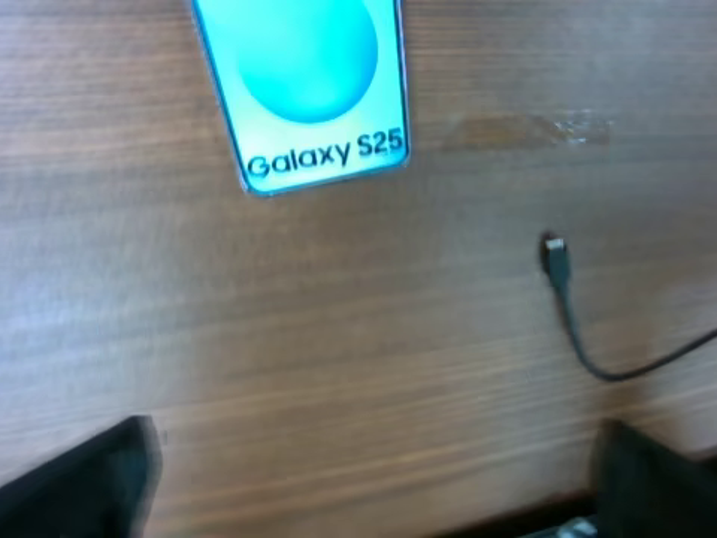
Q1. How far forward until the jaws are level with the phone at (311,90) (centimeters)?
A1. 12.0 centimeters

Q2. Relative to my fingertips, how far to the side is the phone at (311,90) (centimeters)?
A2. 2.6 centimeters left

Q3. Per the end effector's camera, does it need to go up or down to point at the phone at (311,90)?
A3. up

